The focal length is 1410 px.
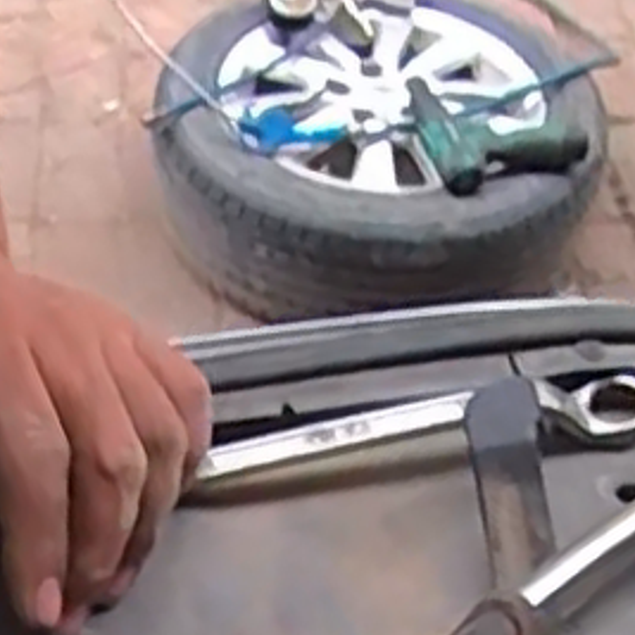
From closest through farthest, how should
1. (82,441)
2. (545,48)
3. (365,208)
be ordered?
(82,441), (365,208), (545,48)

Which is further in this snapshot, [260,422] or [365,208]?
[365,208]

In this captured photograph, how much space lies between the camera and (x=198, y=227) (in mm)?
1749

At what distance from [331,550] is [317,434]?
4.0 cm

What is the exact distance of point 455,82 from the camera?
182.4cm

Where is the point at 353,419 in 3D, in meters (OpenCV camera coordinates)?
(0.012, 0.034, 0.470)

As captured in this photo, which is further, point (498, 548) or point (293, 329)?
point (293, 329)

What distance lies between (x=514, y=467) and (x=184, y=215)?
1.360 m

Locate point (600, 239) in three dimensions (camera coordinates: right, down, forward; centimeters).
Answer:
(37.8, -10.2, 195.8)

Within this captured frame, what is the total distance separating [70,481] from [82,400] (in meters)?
0.023

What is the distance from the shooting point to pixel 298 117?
5.832 ft

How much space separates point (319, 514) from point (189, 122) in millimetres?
1335

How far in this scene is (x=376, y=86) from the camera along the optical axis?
1.823 metres

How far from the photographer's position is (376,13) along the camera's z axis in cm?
191.0

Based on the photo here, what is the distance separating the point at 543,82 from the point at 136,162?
588 mm

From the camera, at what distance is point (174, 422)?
41.7cm

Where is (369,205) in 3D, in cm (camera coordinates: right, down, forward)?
(5.9, -12.7, 165.1)

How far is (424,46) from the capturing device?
1.862m

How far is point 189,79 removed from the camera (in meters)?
1.744

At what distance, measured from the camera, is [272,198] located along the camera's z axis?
1.666m

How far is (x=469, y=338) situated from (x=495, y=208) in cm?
122.1

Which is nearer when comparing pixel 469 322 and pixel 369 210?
pixel 469 322

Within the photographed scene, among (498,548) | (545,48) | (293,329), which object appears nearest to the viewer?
(498,548)
